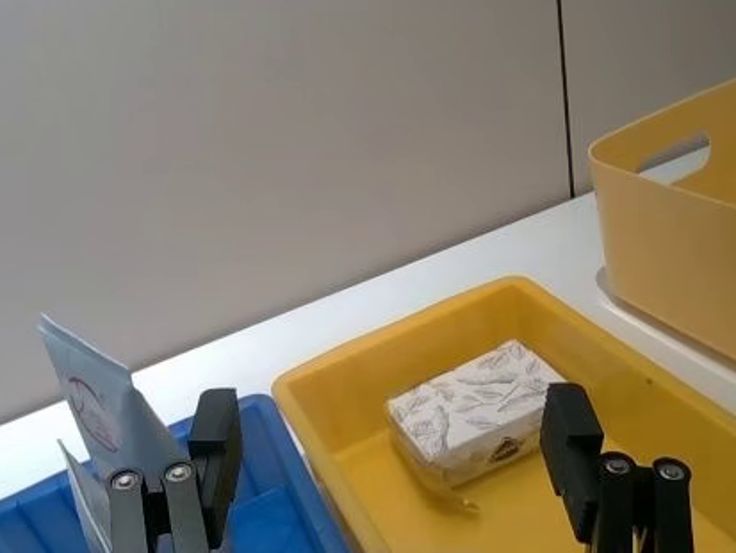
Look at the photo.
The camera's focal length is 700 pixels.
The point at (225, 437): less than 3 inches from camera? no
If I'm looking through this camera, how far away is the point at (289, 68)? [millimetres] It's about 546 millimetres away.
